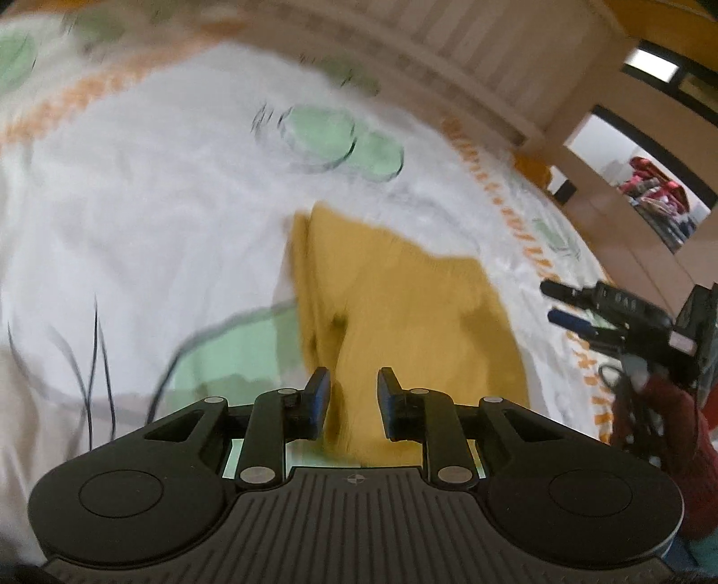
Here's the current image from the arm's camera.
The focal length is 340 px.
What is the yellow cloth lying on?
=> The yellow cloth is lying on a white patterned sheet.
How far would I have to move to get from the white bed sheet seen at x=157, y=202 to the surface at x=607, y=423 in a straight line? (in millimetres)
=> 612 mm.
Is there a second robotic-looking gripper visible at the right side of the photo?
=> Yes, another black gripper is visible on the right.
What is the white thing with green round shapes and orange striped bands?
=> A patterned bed sheet
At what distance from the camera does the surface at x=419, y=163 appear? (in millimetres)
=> 630 mm.
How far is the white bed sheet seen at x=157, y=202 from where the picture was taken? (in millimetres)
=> 250 mm.
